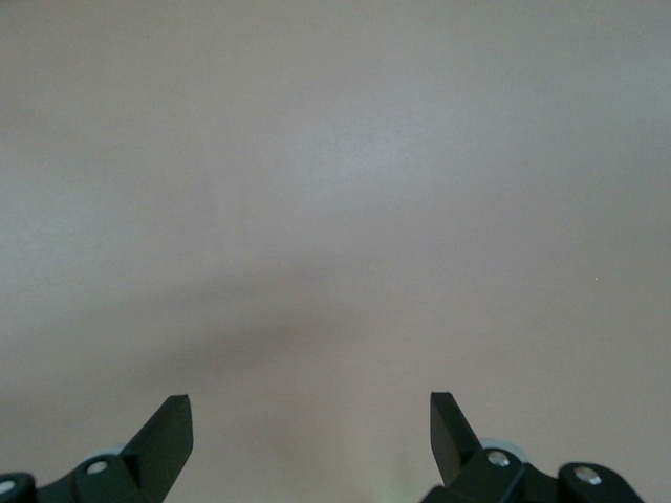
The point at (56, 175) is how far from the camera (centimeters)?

Approximately 60.6 cm.

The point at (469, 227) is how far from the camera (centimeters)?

Approximately 63.7 cm.

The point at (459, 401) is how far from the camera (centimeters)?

Approximately 67.4 cm.

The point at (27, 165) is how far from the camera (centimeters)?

Approximately 60.3 cm.

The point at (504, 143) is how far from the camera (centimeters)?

Approximately 62.2 cm.

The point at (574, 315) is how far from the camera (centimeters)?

Approximately 66.1 cm.

